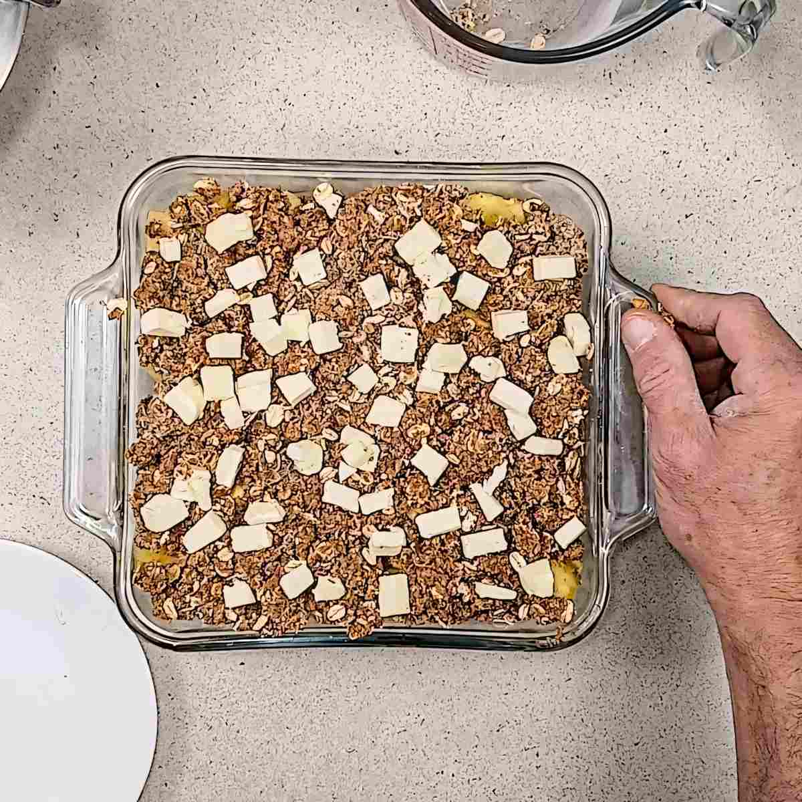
[INFO] the baking dish handle at (624, 424) grasp width (mm): 19
[INFO] the butter cube at (186, 400)_width (mm): 17
[INFO] the baking dish handle at (624, 424) actual length (mm): 121
[INFO] the glass baking dish at (124, 385) - width (mm): 252
[INFO] the butter cube at (186, 400) distance from viewpoint (mm): 615
